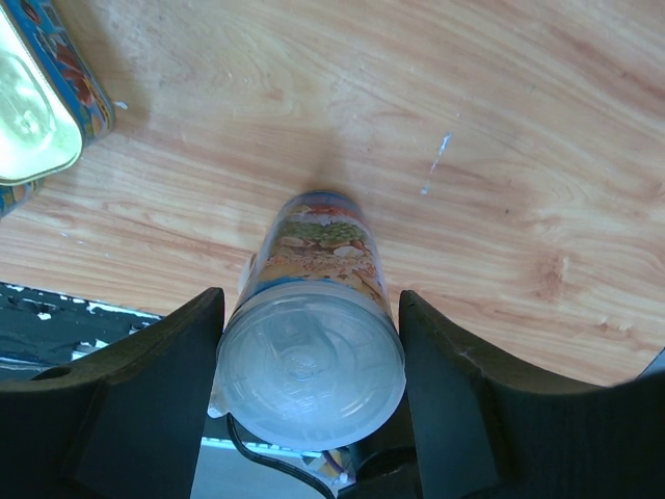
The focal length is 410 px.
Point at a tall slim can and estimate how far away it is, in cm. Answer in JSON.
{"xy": [310, 312], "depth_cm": 12.7}
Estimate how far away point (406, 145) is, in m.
0.25
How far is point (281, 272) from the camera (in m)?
0.15
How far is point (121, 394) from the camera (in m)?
0.07
